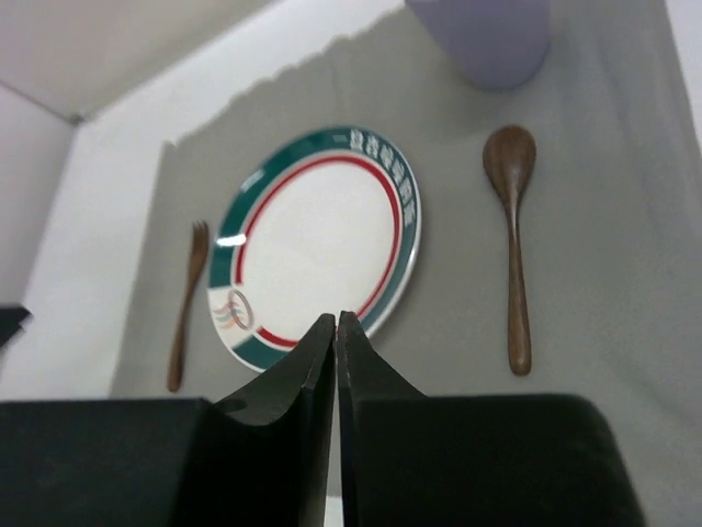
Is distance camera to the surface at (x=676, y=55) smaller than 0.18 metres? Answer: no
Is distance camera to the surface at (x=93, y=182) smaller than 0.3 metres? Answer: no
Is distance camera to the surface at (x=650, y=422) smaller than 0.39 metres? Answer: yes
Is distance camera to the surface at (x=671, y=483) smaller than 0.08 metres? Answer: no
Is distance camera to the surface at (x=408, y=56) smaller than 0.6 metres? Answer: yes
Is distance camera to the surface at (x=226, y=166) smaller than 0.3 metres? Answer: no
